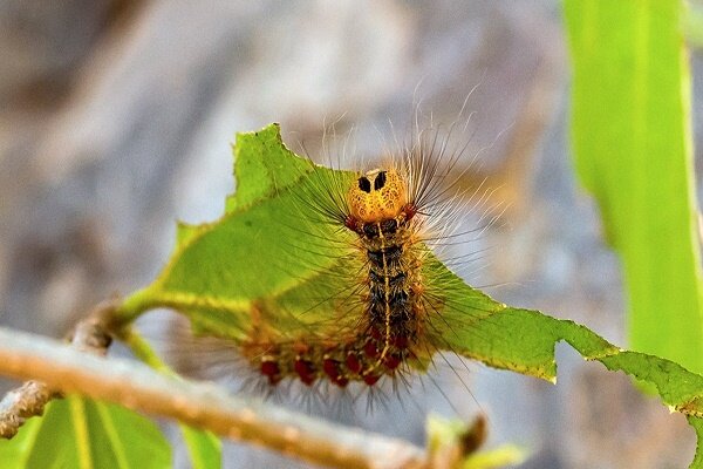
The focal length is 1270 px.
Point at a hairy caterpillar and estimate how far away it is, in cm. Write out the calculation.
Position in the image: (375, 271)
Edges: (321, 381), (436, 133)
Apparent span = sqrt((436 - 321)**2 + (381 - 133)**2) = 273 px
Real span ~ 2.2 cm
Distance from the camera = focal length * real span / apparent span = 1270 * 2.2 / 273 = 10.2 cm
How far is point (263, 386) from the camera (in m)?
0.121
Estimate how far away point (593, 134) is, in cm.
12.1
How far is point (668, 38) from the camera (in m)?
0.112
